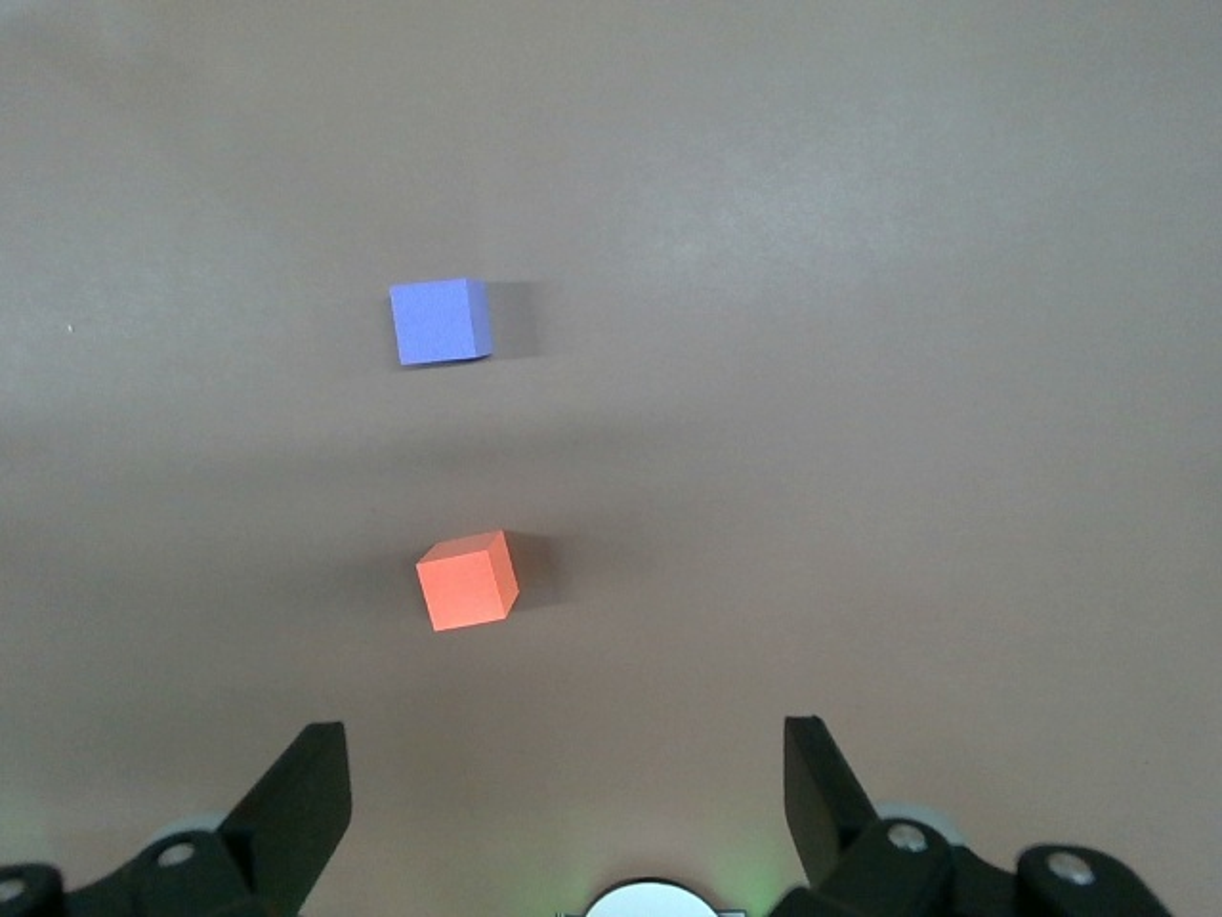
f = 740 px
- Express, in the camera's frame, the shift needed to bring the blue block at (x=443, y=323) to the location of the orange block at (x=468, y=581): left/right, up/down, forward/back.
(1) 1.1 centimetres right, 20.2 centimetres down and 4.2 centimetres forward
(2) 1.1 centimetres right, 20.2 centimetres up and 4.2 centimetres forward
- (1) 1.1 centimetres right, 20.2 centimetres down and 4.2 centimetres forward
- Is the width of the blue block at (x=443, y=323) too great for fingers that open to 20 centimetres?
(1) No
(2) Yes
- (1) No
